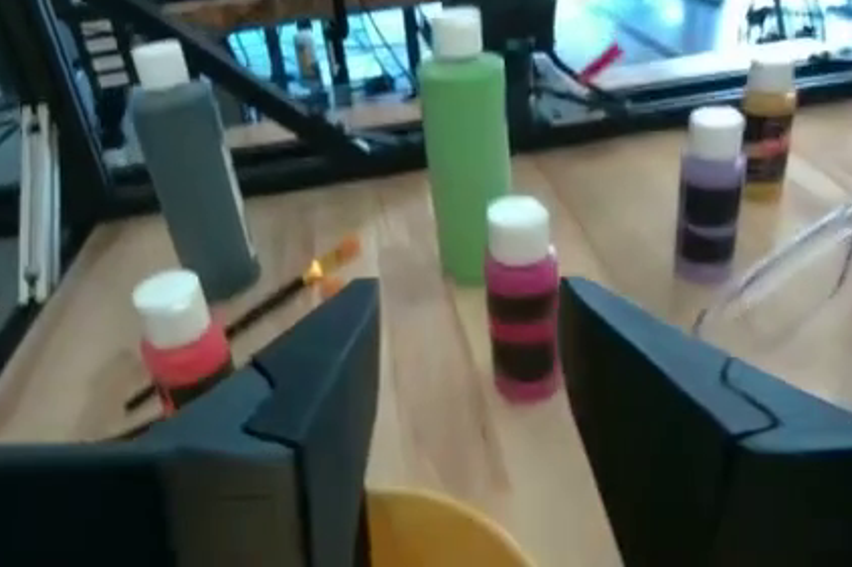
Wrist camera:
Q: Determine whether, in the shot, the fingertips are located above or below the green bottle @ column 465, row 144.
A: Below.
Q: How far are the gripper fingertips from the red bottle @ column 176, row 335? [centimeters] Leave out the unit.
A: 19.4
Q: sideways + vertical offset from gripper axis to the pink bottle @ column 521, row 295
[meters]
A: right 0.034 and down 0.088
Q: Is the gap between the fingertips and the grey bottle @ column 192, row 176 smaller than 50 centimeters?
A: Yes.
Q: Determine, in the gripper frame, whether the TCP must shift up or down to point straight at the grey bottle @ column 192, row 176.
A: down
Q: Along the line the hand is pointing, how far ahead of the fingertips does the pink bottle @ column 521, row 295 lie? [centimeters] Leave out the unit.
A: 16.3
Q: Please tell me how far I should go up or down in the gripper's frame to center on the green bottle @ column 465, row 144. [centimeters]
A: down 4.6
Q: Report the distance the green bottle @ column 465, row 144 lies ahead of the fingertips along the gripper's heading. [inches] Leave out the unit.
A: 10.3
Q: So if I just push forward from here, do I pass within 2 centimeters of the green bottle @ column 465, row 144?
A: No.
